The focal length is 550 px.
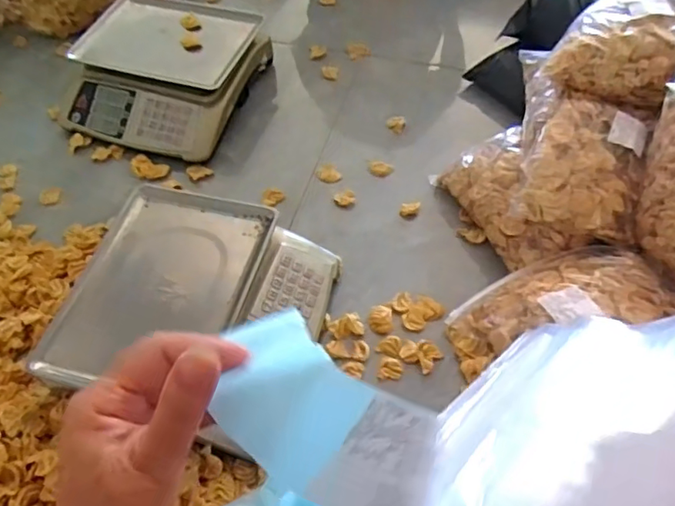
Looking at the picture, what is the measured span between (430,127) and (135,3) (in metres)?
0.67

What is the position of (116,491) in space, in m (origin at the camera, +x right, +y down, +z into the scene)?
(-0.094, 0.102, 0.230)

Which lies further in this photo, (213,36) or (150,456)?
(213,36)

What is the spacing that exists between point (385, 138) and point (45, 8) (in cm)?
83.8

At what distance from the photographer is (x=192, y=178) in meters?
1.04

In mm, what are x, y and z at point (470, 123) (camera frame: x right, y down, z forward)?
(283, -276, 1208)

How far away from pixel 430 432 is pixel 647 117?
814mm

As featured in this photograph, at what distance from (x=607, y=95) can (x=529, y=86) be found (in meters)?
0.13

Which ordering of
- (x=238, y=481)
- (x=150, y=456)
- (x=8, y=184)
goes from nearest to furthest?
(x=150, y=456), (x=238, y=481), (x=8, y=184)

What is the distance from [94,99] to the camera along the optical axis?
3.605 feet

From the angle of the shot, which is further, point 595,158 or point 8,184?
point 8,184

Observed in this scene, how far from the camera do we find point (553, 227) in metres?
0.85

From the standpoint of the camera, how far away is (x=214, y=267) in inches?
31.54

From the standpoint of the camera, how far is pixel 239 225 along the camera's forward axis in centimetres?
83.6

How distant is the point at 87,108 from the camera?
1.10 metres

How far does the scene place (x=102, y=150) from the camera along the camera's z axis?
1.08 meters

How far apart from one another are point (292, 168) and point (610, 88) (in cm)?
53.6

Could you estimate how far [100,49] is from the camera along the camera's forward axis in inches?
43.79

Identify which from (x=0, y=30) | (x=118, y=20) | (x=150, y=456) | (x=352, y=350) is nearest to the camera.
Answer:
(x=150, y=456)

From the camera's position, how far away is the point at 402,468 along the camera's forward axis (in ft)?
0.84

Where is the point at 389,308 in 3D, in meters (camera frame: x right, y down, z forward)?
(0.079, 0.087, 0.858)

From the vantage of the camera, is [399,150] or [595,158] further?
[399,150]

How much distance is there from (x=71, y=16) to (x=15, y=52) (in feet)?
0.52
